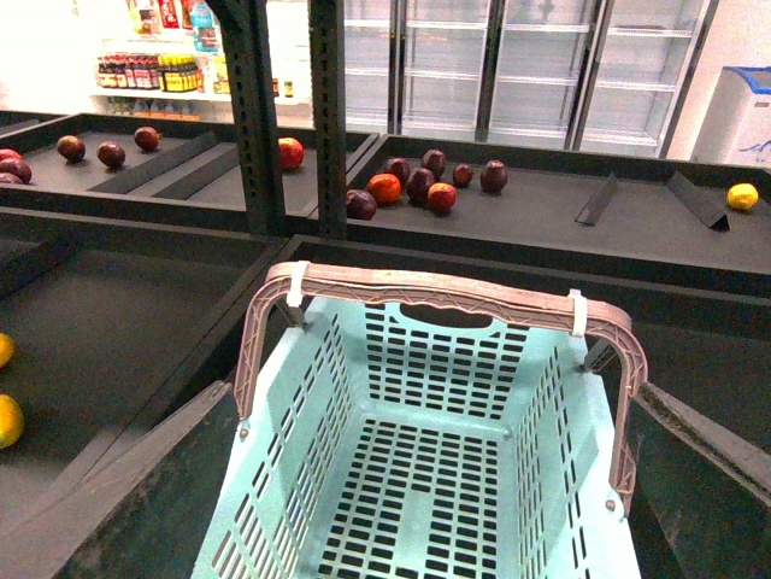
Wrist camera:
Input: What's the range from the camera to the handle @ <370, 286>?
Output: 34.4 centimetres.
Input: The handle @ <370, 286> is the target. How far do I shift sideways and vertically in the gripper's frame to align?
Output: Left: 1.9 centimetres, down: 9.7 centimetres.
